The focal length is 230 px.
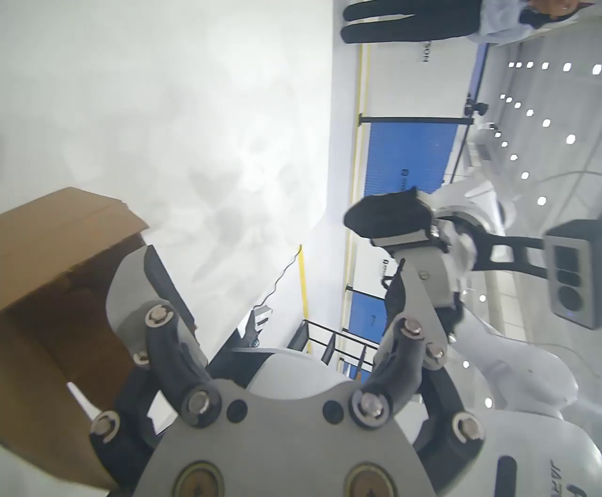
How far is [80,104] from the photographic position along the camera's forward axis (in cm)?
14.9

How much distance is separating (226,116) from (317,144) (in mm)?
299

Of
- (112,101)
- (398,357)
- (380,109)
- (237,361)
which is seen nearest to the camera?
(398,357)

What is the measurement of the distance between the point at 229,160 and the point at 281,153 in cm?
13.3

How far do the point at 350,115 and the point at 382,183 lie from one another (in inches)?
36.47

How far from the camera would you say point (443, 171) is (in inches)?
95.69

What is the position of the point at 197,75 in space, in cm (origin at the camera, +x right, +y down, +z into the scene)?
(-9.3, -18.3, 22.4)

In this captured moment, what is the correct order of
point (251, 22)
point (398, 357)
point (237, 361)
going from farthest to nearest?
point (237, 361), point (251, 22), point (398, 357)

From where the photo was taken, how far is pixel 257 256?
423 millimetres

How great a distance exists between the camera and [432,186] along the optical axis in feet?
8.434

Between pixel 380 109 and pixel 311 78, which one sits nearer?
pixel 311 78

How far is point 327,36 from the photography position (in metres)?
0.428

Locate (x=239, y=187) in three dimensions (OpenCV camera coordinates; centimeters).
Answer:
(-7.1, -9.5, 32.7)

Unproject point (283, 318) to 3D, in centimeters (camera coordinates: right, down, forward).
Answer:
(-4.2, 62.5, 214.1)

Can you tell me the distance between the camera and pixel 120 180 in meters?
0.188

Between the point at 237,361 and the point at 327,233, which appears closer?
the point at 237,361

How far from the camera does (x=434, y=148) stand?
92.20 inches

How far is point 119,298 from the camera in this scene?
7.6cm

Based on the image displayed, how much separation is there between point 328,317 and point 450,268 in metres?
3.512

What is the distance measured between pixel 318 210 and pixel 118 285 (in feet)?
1.930

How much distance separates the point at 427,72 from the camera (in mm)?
2001

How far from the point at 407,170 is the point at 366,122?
732mm

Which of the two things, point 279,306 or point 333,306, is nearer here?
point 279,306
